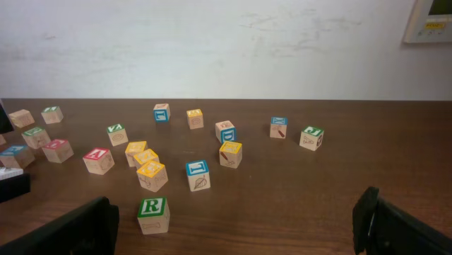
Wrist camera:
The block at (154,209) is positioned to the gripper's left.
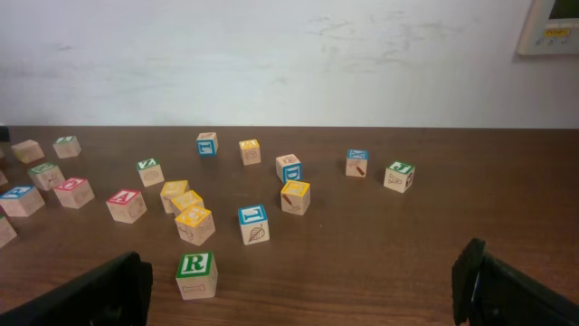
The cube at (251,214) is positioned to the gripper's left.
